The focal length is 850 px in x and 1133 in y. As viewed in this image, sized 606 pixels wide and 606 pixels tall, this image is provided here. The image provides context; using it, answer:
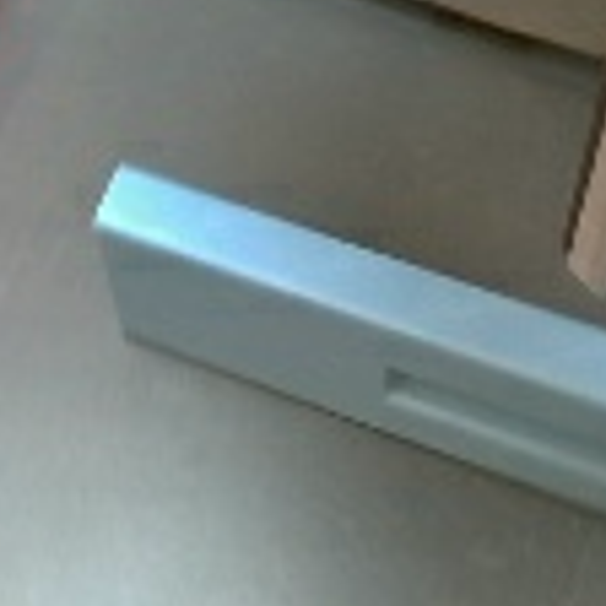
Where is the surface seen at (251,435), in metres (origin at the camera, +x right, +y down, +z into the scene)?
(-0.013, 0.026, 0.228)

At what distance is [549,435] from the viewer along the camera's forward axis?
204mm

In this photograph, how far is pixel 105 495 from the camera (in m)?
0.223

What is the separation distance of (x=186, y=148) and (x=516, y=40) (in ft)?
0.383

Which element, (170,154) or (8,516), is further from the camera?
(170,154)

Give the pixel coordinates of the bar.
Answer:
[408, 338]

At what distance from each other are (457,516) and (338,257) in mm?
60

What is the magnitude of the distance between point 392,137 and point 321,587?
11.0cm

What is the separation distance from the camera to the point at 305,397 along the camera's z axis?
22.9cm

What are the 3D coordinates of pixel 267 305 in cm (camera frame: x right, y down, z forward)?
(-0.8, 0.0, 20.5)

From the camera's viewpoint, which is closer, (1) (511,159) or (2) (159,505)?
(2) (159,505)

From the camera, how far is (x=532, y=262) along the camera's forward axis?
24.8 centimetres

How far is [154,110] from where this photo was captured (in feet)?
0.902

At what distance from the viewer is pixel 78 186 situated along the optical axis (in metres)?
0.263

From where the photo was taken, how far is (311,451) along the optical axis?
0.226 meters

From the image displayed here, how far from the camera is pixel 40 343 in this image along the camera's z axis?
0.241 meters

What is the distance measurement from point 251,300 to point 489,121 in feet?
0.351

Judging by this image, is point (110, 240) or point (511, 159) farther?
point (511, 159)
